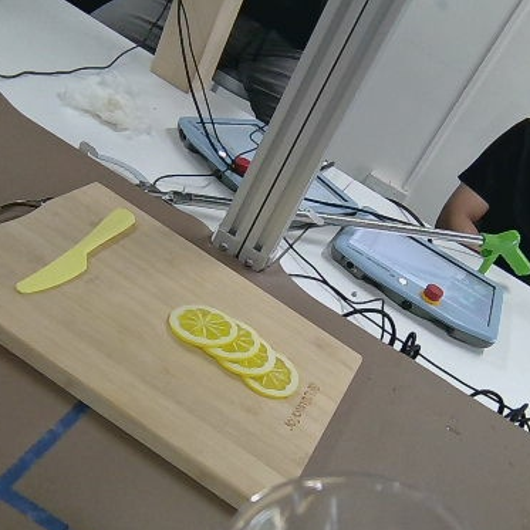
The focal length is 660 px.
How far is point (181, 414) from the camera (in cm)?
48.9
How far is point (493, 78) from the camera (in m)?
2.33
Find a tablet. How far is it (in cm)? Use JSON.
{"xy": [397, 263], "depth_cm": 107.8}
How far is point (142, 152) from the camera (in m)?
1.04
